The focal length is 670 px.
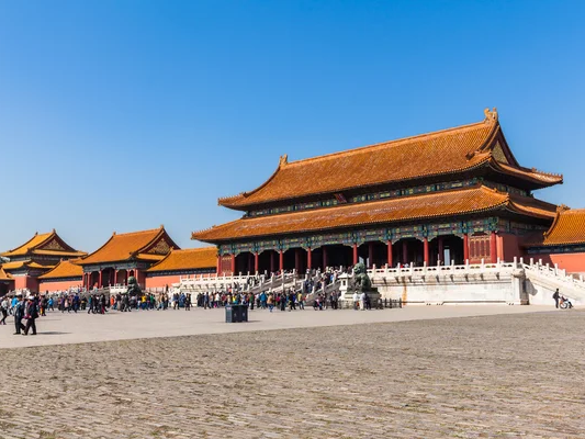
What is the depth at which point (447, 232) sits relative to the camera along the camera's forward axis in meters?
49.3

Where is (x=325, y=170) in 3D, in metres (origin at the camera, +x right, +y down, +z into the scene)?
(3.24, -4.80, 65.47)

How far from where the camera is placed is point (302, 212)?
62.3m

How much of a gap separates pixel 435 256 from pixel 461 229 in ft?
33.3

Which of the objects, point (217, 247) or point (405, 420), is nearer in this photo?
point (405, 420)

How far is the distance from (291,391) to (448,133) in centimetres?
5212

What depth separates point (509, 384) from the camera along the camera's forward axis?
31.4 ft

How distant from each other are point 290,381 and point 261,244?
51649 mm

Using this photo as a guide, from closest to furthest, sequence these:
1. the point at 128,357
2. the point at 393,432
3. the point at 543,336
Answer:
1. the point at 393,432
2. the point at 128,357
3. the point at 543,336

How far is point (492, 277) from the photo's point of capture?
42988 mm

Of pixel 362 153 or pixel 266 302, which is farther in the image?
pixel 362 153

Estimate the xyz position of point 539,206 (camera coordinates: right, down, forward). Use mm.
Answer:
(19926, -1018, 53508)

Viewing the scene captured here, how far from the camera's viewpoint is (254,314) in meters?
35.1

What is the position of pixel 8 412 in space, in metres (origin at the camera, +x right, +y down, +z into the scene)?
(-3.40, 2.30, 7.99)

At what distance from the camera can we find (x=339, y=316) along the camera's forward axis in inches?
1213

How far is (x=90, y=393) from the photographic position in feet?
30.2

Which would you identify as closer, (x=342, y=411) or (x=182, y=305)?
(x=342, y=411)

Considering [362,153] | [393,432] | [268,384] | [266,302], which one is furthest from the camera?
[362,153]

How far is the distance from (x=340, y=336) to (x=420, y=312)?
55.4ft

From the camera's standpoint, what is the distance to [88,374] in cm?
1117

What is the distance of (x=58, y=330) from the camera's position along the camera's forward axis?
23402 millimetres

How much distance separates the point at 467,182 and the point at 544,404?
45260 mm

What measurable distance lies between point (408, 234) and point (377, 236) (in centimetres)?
299
